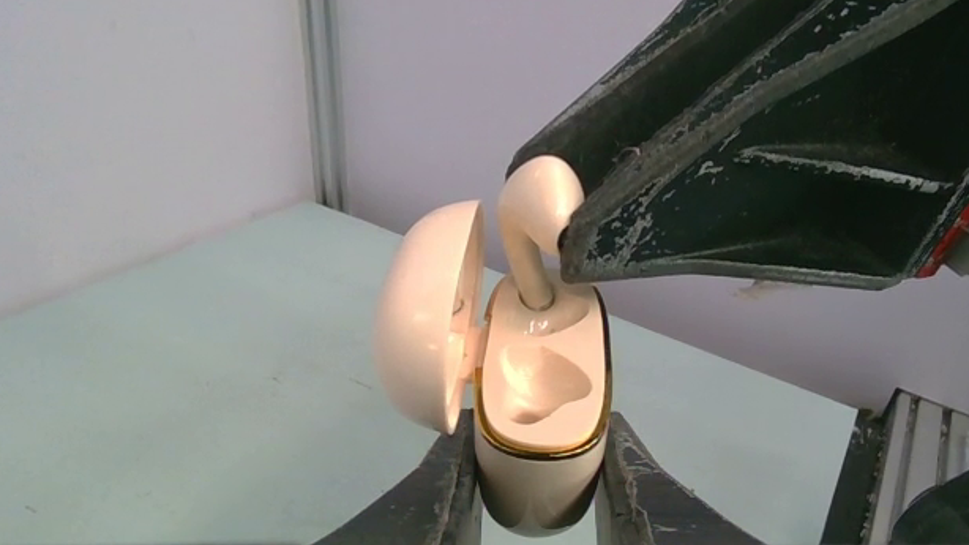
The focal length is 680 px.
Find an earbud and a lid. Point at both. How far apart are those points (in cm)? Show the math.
Earbud: at (542, 196), depth: about 11.5 cm
Lid: at (426, 334), depth: about 9.9 cm
Difference in the image plane: about 2.9 cm
Depth difference = 11.5 - 9.9 = 1.6 cm
Straight-line distance = sqrt(difference in the image plane^2 + depth difference^2) = sqrt(2.9^2 + 1.6^2) = 3.3 cm
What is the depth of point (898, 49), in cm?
11.6
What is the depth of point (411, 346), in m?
0.099
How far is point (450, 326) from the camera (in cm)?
10.2
